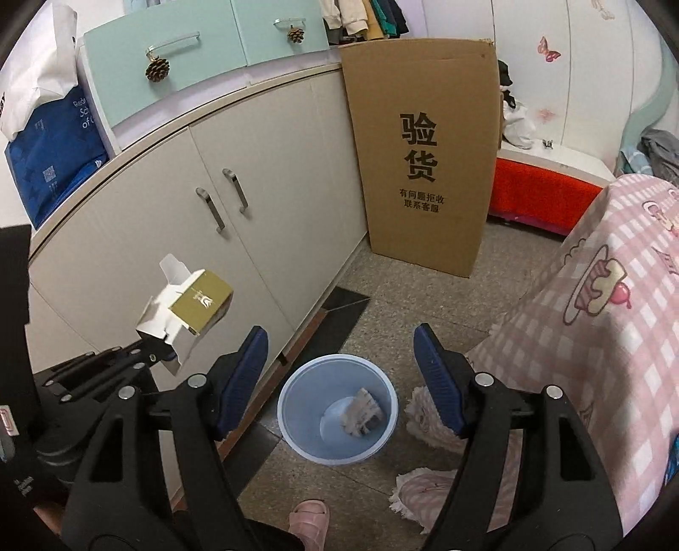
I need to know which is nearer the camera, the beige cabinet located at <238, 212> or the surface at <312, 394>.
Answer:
The beige cabinet located at <238, 212> is nearer the lens.
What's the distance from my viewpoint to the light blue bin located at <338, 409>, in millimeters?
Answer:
655 millimeters or so.
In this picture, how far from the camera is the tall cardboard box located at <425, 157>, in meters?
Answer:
Maybe 0.704 meters.
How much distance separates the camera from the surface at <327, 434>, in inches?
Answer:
I'd estimate 23.8 inches.
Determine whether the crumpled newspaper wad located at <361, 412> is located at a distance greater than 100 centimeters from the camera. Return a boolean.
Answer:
false
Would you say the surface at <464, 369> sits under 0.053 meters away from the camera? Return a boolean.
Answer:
false
